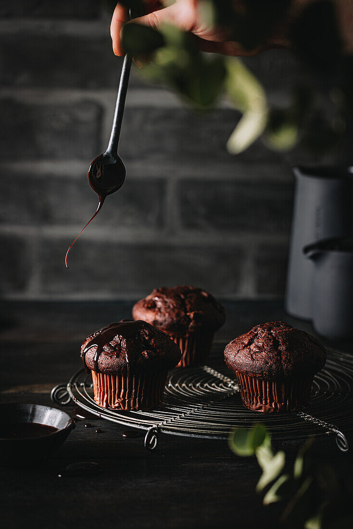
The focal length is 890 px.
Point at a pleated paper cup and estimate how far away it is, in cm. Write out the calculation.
Position in the image: (128, 390)
Endpoints: (93, 390), (163, 390)
Apparent size = 163 - 93 = 70 px
Actual size ≈ 5.6 cm
Distance from the camera = focal length * actual size / apparent size = 890 * 5.6 / 70 = 71.2 cm
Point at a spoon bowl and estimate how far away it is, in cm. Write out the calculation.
Position in the image: (106, 174)
Endpoints: (100, 199), (111, 154)
Apparent size = sqrt((111 - 100)^2 + (199 - 154)^2) = 46 px
Actual size ≈ 3.3 cm
Distance from the camera = focal length * actual size / apparent size = 890 * 3.3 / 46 = 63.8 cm
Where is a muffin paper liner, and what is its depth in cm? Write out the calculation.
Position in the image: (274, 393)
Endpoints: (240, 391), (310, 396)
Apparent size = sqrt((310 - 240)^2 + (396 - 391)^2) = 70 px
Actual size ≈ 5.6 cm
Distance from the camera = focal length * actual size / apparent size = 890 * 5.6 / 70 = 71.2 cm
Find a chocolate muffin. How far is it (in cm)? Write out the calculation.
Position in the image: (275, 366)
Endpoints: (225, 360), (319, 370)
Apparent size = sqrt((319 - 225)^2 + (370 - 360)^2) = 95 px
Actual size ≈ 7.4 cm
Distance from the camera = focal length * actual size / apparent size = 890 * 7.4 / 95 = 69.3 cm
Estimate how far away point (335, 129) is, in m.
0.36
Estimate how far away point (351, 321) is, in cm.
88.6
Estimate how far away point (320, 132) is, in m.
0.36
